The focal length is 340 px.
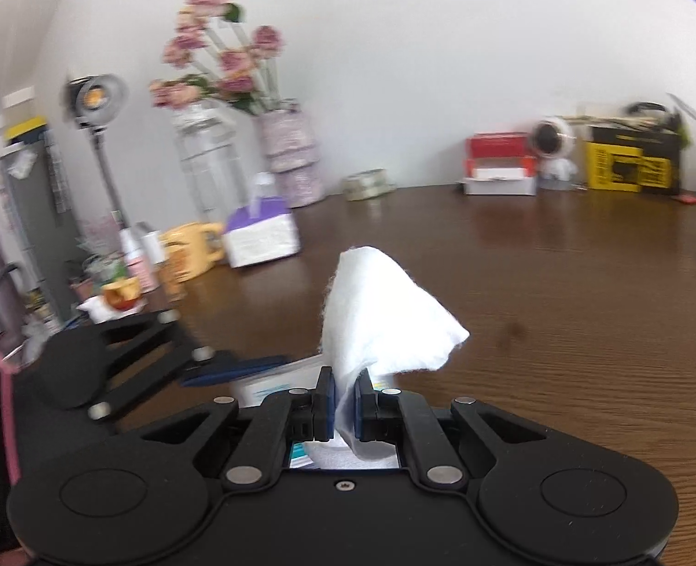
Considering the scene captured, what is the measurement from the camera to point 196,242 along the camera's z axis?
52.7 cm

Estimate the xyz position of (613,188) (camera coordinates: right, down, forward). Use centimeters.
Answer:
(45.1, -16.4, 43.5)

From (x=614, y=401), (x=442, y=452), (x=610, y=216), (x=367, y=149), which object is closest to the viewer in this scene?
(x=442, y=452)

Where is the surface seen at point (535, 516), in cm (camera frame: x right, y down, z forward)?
(2.9, 3.5, 3.7)

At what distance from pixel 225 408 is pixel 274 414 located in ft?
0.044

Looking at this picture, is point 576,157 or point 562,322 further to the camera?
point 576,157

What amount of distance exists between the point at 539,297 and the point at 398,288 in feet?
0.549

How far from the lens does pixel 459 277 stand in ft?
1.046

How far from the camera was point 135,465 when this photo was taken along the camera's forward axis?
0.155 ft

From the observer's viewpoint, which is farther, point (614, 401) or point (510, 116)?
point (510, 116)

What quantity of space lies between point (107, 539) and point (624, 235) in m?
0.450

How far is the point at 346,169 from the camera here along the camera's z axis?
30.28 inches

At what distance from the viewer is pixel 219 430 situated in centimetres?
7.1

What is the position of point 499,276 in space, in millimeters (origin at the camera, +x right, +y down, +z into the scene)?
(143, -7, 300)

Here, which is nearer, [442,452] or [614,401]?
[442,452]

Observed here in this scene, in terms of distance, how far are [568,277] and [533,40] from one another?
0.504 m

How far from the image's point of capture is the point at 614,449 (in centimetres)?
11.9

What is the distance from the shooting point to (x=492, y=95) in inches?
21.88

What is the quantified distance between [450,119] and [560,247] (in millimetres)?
430

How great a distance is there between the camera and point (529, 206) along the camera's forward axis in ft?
1.439

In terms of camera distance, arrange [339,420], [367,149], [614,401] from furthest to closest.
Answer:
1. [367,149]
2. [614,401]
3. [339,420]

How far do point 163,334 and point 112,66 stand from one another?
1344mm

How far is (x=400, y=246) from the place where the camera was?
421mm
